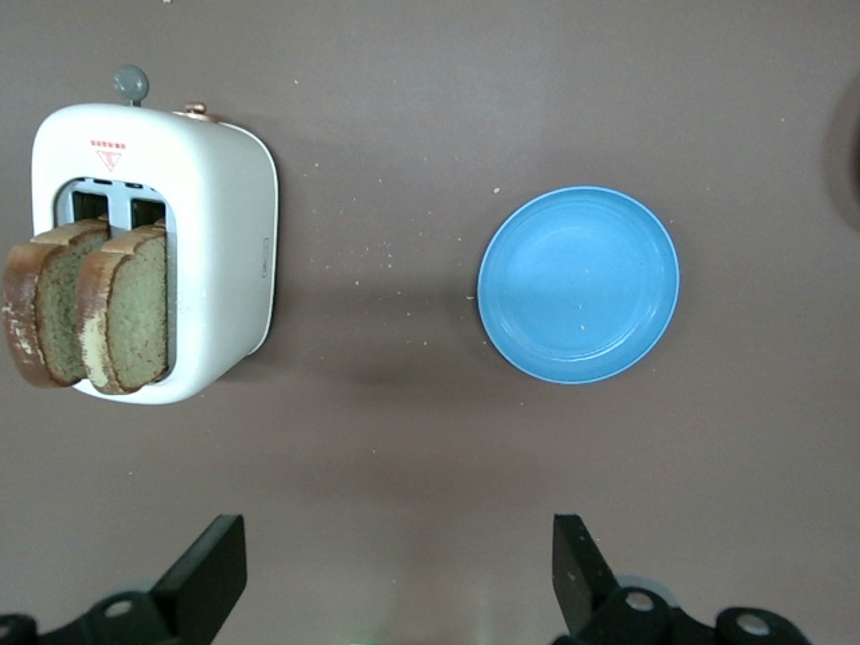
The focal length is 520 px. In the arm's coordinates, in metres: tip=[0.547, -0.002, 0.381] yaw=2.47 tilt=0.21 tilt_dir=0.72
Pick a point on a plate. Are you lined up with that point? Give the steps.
Plate: at (581, 274)
Going straight down, the gripper lands at: (437, 278)
Error right in the picture ≈ 0.145 m
Error up in the picture ≈ 0.002 m
Picture right, in the arm's axes = (cos(yaw), sin(yaw)) = (cos(2.47), sin(2.47)) = (-0.783, 0.622)
Picture up, in the arm's axes = (-sin(yaw), cos(yaw)) = (-0.622, -0.783)
Move = error right · picture right + error up · picture up = 0.145 · (-0.783, 0.622) + 0.002 · (-0.622, -0.783) = (-0.115, 0.089) m
New position = tip + move = (0.547, -0.002) + (-0.115, 0.089) = (0.432, 0.087) m
Length of the move = √((-0.115)² + 0.089²) = 0.145 m
Lined up (within 0.02 m)? 0.145 ≥ 0.02, so no
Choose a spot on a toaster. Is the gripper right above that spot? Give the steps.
Toaster: at (186, 168)
Going straight down, the gripper lands at: (437, 278)
Error right in the picture ≈ -0.169 m
Error up in the picture ≈ 0.113 m
Picture right, in the arm's axes = (cos(yaw), sin(yaw)) = (cos(2.47), sin(2.47)) = (-0.783, 0.622)
Picture up, in the arm's axes = (-sin(yaw), cos(yaw)) = (-0.622, -0.783)
Move = error right · picture right + error up · picture up = -0.169 · (-0.783, 0.622) + 0.113 · (-0.622, -0.783) = (0.062, -0.194) m
New position = tip + move = (0.547, -0.002) + (0.062, -0.194) = (0.609, -0.196) m
Length of the move = √(0.062² + (-0.194)²) = 0.204 m
Lined up (within 0.02 m)? 0.204 ≥ 0.02, so no
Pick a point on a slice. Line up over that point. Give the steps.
Slice: at (43, 268)
Going straight down, the gripper lands at: (437, 278)
Error right in the picture ≈ -0.234 m
Error up in the picture ≈ 0.055 m
Picture right, in the arm's axes = (cos(yaw), sin(yaw)) = (cos(2.47), sin(2.47)) = (-0.783, 0.622)
Picture up, in the arm's axes = (-sin(yaw), cos(yaw)) = (-0.622, -0.783)
Move = error right · picture right + error up · picture up = -0.234 · (-0.783, 0.622) + 0.055 · (-0.622, -0.783) = (0.149, -0.189) m
New position = tip + move = (0.547, -0.002) + (0.149, -0.189) = (0.696, -0.191) m
Length of the move = √(0.149² + (-0.189)²) = 0.241 m
Lined up before moving (within 0.02 m)? 0.241 ≥ 0.02, so no
